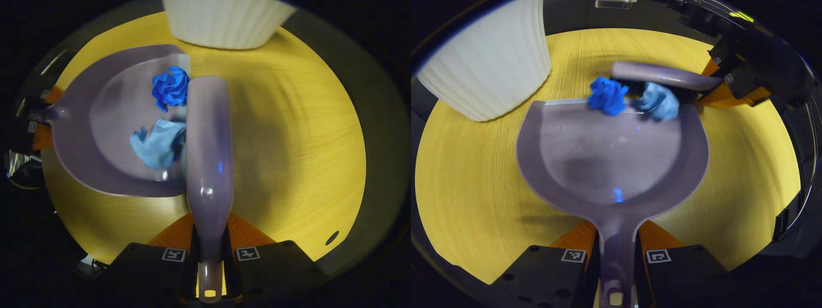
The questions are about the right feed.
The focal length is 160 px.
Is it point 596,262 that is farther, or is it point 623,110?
point 623,110

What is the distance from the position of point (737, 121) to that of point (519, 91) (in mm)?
351

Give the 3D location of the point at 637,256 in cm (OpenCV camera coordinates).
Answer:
(1.4, 7.7, 7.9)

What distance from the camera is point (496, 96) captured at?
0.431 feet

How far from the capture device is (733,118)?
20.6 centimetres

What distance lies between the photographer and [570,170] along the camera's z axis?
0.152 metres

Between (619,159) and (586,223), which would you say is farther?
(619,159)

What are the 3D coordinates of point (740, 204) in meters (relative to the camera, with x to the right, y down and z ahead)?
(0.188, 0.084, 0.162)

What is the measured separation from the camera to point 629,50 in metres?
0.235

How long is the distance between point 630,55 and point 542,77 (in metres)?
0.166

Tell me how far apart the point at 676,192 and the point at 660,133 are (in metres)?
0.081

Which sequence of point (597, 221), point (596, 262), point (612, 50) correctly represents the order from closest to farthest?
point (596, 262), point (597, 221), point (612, 50)

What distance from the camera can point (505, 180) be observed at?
0.149 meters

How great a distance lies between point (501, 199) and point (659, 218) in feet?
0.635

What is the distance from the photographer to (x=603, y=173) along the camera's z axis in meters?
0.155

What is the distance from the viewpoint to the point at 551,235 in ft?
0.444

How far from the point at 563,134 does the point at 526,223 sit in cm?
12.6

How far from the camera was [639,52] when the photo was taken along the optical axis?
235 mm

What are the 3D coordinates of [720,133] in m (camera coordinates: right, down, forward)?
(0.159, -0.039, 0.193)

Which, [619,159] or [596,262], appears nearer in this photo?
[596,262]

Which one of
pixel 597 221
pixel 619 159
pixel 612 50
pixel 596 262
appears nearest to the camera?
pixel 596 262

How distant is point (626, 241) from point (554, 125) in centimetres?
15.5

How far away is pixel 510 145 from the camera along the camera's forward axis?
16.3 centimetres
